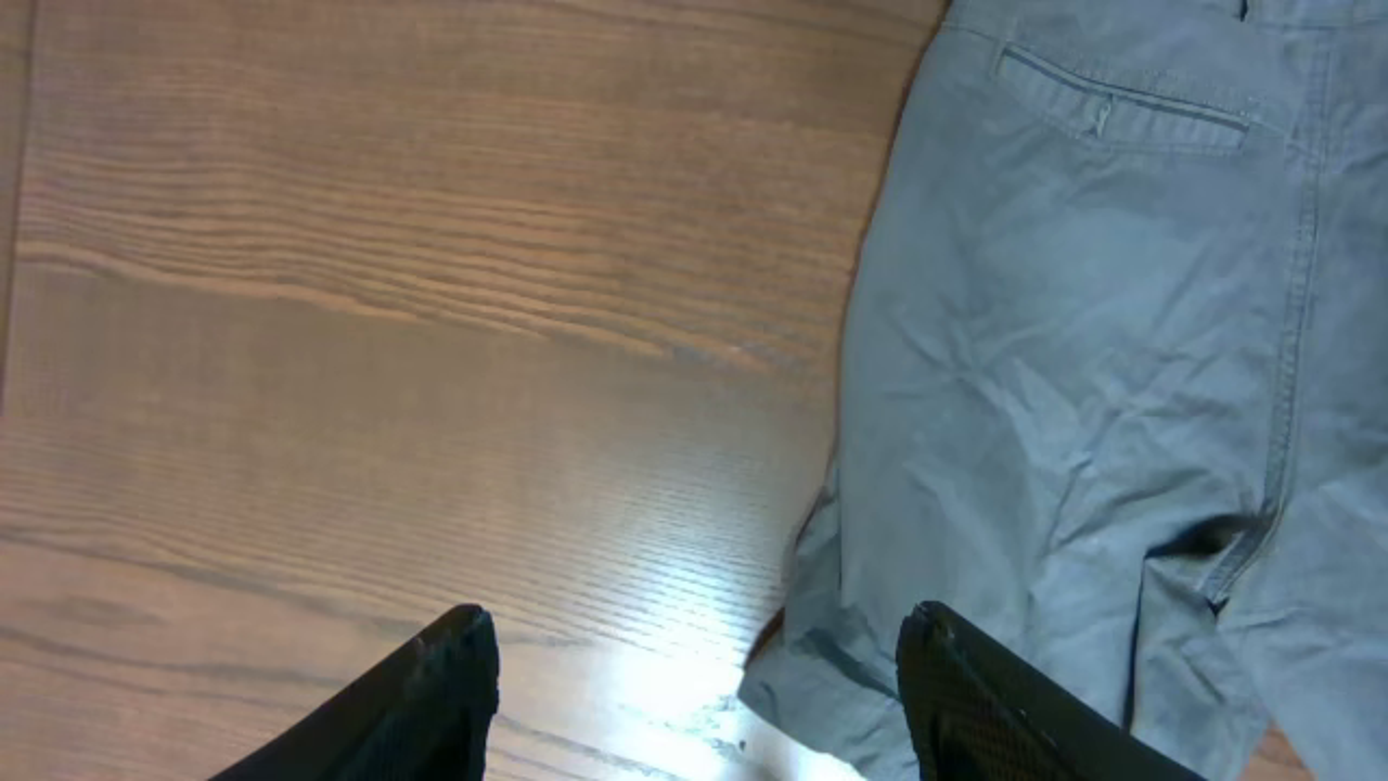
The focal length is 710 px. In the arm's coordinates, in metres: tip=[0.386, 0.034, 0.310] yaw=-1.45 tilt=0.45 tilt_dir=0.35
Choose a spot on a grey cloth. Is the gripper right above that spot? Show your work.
Grey cloth: pixel (1111, 469)
Where the gripper would land: (755, 439)
Offset right in the picture ≈ 0.200 m
Offset up in the picture ≈ -0.012 m
Picture right, in the arm's axes = (cos(yaw), sin(yaw)) = (cos(-1.45), sin(-1.45)) = (0.121, -0.993)
Picture up, in the arm's axes = (-sin(yaw), cos(yaw)) = (0.993, 0.121)
Move = offset right × picture right + offset up × picture up = 0.200 × (0.121, -0.993) + (-0.012) × (0.993, 0.121) = (0.012, -0.200) m
Goal = tip + move = (0.386, 0.034) + (0.012, -0.200) = (0.398, -0.166) m
Distance to move = √(0.012² + (-0.200)²) = 0.200 m
Lined up (within 0.02 m)? 0.200 ≥ 0.02, so no
